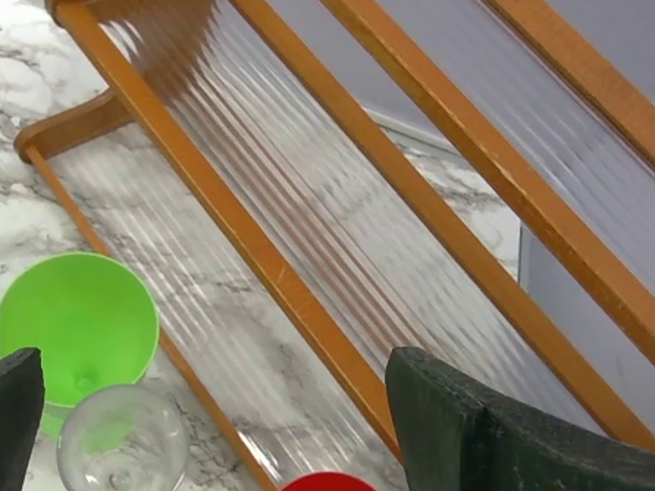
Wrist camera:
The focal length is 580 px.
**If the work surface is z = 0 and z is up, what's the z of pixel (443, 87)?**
About 29.2 cm

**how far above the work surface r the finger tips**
About 31.3 cm

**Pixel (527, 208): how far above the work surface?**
About 29.1 cm

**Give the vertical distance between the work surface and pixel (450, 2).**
About 27.4 cm

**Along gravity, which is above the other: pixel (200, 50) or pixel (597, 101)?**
Pixel (597, 101)

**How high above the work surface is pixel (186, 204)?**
About 0.0 cm

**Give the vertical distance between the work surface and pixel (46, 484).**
About 0.0 cm

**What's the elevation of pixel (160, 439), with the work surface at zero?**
About 20.2 cm

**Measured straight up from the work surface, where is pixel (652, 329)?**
About 29.3 cm

